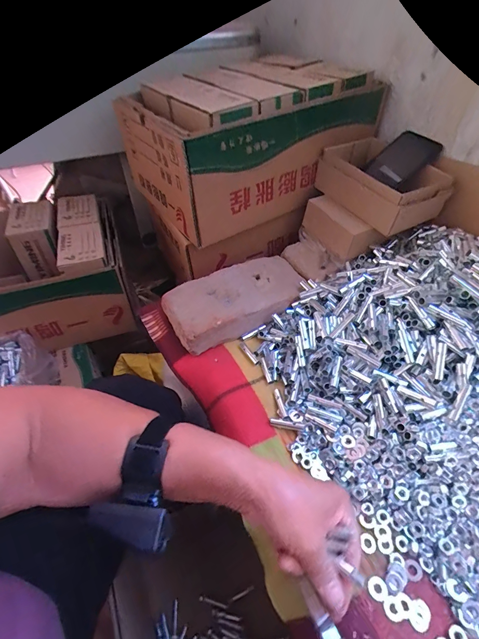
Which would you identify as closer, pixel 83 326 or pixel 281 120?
pixel 281 120

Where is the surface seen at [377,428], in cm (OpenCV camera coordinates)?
(16.6, 13.1, 38.1)

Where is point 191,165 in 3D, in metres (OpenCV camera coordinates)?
(-0.065, -0.208, 0.428)

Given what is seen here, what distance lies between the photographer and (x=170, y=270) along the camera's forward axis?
1169 mm

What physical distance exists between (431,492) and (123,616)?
2.151 ft

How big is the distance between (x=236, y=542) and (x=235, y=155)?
0.744 m

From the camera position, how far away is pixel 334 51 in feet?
1.978

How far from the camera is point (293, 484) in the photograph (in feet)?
0.900

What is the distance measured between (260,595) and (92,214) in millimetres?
857

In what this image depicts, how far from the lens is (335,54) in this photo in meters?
0.606

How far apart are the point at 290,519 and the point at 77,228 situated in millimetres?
606

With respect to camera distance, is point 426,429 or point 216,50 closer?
point 426,429

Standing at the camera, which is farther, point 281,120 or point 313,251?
point 313,251

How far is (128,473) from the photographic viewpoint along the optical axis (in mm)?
277

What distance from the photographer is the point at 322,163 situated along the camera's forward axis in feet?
1.818

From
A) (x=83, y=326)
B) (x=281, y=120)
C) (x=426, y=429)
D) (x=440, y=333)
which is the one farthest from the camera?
(x=83, y=326)

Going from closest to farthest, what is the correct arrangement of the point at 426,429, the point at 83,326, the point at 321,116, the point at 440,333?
the point at 426,429
the point at 440,333
the point at 321,116
the point at 83,326

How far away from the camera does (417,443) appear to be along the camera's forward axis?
1.134 feet

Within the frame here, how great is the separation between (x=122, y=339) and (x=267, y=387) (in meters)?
0.405

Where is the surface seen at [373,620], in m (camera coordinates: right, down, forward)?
(0.120, 0.268, 0.282)

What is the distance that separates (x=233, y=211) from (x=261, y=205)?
0.058 metres

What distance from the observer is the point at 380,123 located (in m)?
0.586

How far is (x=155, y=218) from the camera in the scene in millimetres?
821
